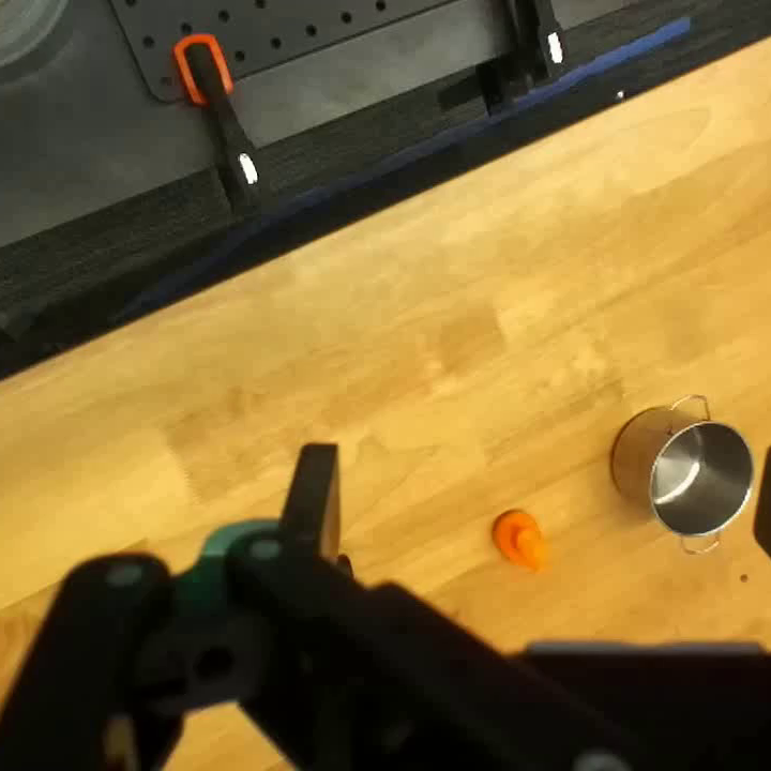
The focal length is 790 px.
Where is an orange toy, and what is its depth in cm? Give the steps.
Pixel: (519, 542)
Edges: (498, 517), (544, 563)
Span in the image = √((544 - 498)² + (563 - 517)²) = 65 px
True span ≈ 5.3 cm
Depth = focal length · true span / span in the image = 790 · 5.3 / 65 = 64.4 cm
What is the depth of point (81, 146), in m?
0.553
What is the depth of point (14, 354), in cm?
125.6
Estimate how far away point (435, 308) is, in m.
0.607
